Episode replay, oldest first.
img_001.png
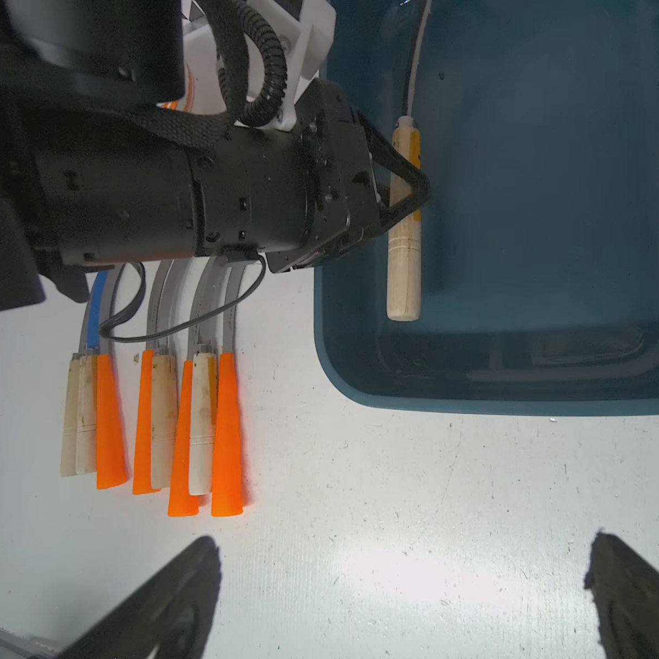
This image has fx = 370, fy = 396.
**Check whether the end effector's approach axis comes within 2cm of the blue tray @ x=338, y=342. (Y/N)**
N

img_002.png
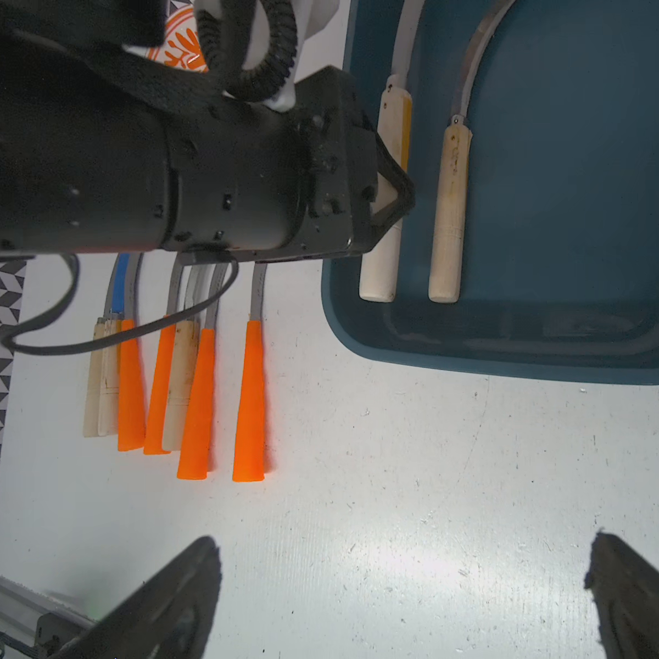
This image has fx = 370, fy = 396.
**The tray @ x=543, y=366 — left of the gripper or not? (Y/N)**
N

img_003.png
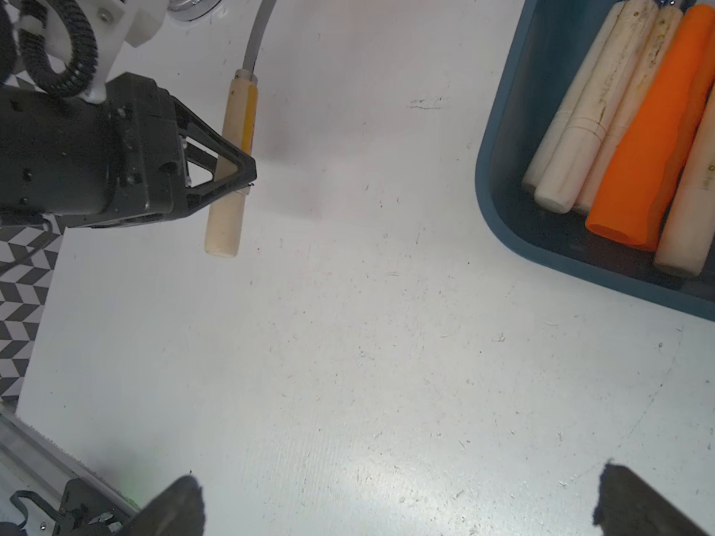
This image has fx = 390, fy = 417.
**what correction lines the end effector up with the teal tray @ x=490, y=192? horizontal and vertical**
right 7.0cm, up 1.8cm

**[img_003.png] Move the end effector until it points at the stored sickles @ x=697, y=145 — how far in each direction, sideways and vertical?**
right 19.3cm, up 4.1cm

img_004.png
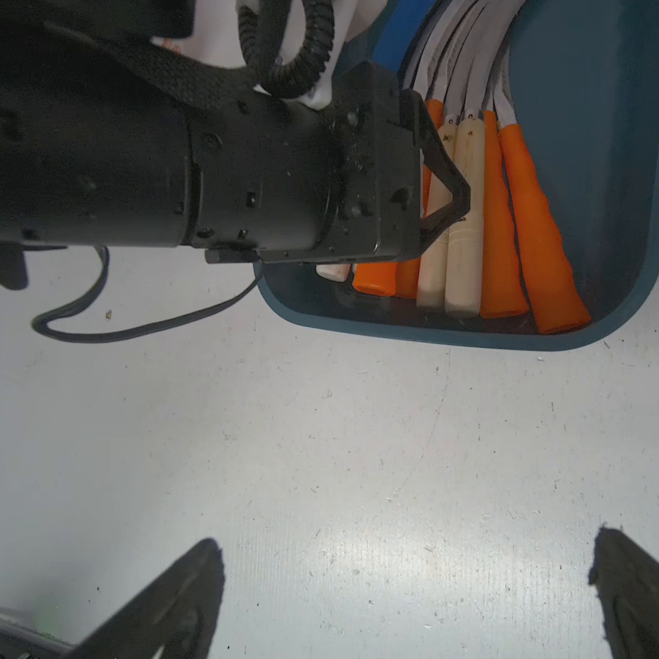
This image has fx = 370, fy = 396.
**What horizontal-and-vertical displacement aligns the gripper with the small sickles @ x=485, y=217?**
right 7.5cm, up 4.2cm

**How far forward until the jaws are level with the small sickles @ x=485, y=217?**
20.3cm

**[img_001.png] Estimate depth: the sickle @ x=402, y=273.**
26.3cm

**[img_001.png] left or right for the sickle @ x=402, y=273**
right

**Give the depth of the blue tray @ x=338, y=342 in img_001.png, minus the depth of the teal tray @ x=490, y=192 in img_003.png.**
4.8cm

